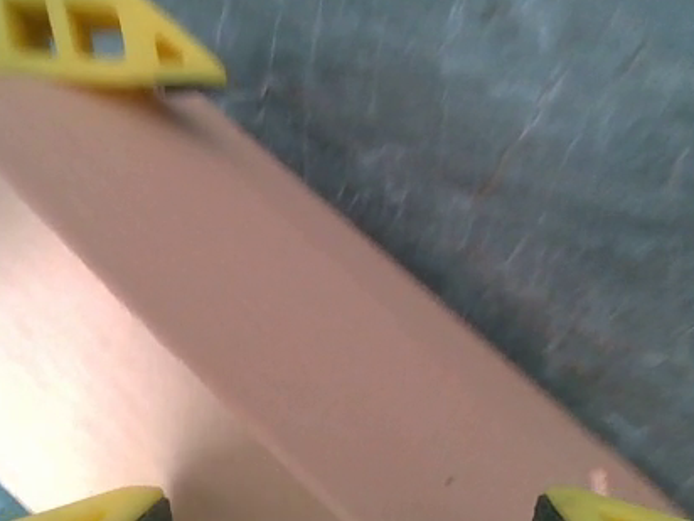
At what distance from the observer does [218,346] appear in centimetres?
9.8

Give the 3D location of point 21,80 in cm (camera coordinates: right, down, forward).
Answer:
(-5.8, -3.2, 11.7)

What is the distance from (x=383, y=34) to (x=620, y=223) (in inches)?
3.41

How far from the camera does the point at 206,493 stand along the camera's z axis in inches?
3.78

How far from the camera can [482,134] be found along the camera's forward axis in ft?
0.613

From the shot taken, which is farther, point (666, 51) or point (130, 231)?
point (666, 51)

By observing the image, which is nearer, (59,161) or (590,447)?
(59,161)

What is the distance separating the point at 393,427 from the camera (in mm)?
111

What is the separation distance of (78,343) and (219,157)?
0.063 meters

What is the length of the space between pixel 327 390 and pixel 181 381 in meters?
0.025

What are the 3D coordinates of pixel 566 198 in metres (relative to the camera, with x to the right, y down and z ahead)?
(0.060, -0.017, 0.180)

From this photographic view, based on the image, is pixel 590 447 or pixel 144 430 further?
pixel 590 447

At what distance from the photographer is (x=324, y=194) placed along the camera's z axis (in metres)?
0.211

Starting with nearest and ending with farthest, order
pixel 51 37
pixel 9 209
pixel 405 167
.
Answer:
1. pixel 9 209
2. pixel 51 37
3. pixel 405 167

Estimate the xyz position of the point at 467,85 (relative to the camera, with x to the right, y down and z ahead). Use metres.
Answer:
(0.034, -0.050, 0.187)

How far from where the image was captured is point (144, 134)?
0.431ft

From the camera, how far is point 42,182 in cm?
10.0

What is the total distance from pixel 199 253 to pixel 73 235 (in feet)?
0.074

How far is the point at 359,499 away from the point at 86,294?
4.9 cm

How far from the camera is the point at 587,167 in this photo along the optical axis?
17.7cm

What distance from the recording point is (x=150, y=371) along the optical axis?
9.4 cm

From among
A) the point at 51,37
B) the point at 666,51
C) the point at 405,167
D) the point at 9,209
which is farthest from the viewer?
the point at 405,167

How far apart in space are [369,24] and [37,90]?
108mm
